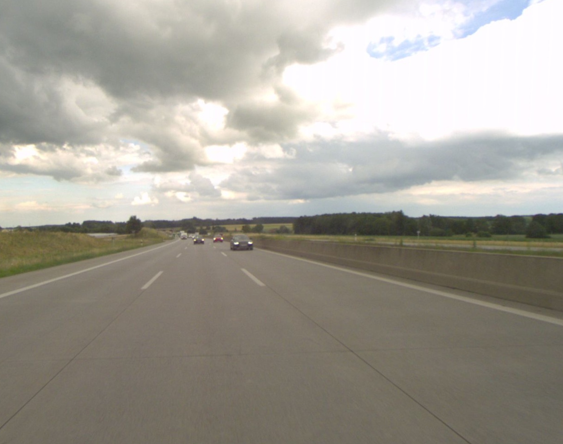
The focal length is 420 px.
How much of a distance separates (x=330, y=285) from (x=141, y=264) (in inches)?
530

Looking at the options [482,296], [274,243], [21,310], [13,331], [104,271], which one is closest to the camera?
[13,331]

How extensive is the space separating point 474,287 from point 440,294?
848 mm

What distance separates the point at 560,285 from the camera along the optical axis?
836 cm

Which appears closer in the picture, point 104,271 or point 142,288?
point 142,288

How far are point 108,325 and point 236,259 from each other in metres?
17.7

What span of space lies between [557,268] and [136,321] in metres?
7.69

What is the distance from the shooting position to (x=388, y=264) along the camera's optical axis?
15.0 m

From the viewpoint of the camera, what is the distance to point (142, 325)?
735 cm

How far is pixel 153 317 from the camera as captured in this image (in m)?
8.04

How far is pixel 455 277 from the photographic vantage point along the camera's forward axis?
37.0 ft

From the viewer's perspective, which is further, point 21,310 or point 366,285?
point 366,285

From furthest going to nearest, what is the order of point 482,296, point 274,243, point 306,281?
point 274,243, point 306,281, point 482,296

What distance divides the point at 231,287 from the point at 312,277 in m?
3.70

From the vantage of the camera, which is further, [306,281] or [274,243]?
[274,243]

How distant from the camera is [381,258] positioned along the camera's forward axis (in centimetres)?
1561

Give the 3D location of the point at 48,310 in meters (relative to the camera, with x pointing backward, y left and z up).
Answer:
(-8.90, 5.50, -2.07)

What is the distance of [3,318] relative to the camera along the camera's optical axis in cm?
791

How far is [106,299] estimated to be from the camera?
1034cm

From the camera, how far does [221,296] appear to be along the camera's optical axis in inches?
421

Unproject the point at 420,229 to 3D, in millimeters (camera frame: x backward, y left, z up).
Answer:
(-53253, -15472, -977)

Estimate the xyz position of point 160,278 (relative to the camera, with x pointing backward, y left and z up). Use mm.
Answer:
(-15152, 4637, -2136)

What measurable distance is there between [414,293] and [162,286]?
7.26 meters
